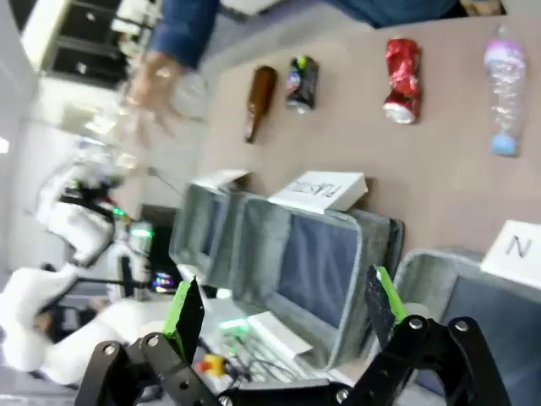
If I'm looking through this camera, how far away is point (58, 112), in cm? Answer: 351.4 centimeters
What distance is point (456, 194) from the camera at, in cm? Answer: 35.2 centimeters
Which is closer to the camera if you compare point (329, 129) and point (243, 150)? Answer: point (329, 129)
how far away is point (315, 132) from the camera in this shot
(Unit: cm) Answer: 58.4 centimeters
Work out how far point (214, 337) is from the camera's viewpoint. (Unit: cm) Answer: 82.8 centimeters
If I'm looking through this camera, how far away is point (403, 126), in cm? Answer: 43.0 centimeters
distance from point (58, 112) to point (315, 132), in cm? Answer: 452.0 centimeters
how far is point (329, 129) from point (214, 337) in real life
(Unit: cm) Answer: 65.0 centimeters
